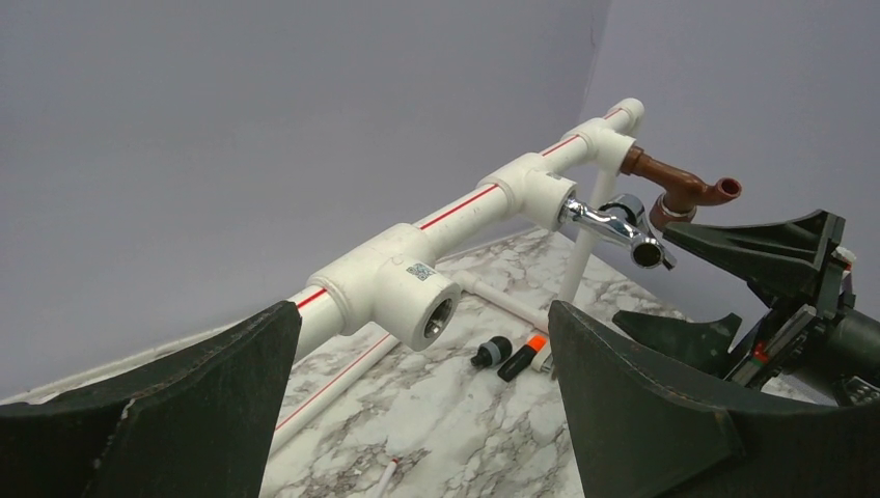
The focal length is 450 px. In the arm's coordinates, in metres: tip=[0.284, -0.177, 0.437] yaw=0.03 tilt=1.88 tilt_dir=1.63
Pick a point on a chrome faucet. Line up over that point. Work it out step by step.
Chrome faucet: pixel (619, 222)
Spot straight below the gripper: below the picture
Offset right in the picture ≈ 0.127 m
Offset up in the picture ≈ 0.141 m
Picture right, in the arm's axes = (cos(yaw), sin(yaw)) = (cos(0.03), sin(0.03)) = (1.000, 0.030)
Picture up, in the arm's axes = (-sin(yaw), cos(yaw)) = (-0.030, 1.000)
Move = offset right · picture right + offset up · picture up = 0.127 · (1.000, 0.030) + 0.141 · (-0.030, 1.000) = (0.123, 0.145) m
Target = tip + move = (0.284, -0.177) + (0.123, 0.145) = (0.407, -0.032) m
Length of the move = √(0.123² + 0.145²) = 0.190 m
Already lined up (within 0.02 m)? 0.190 ≥ 0.02, so no
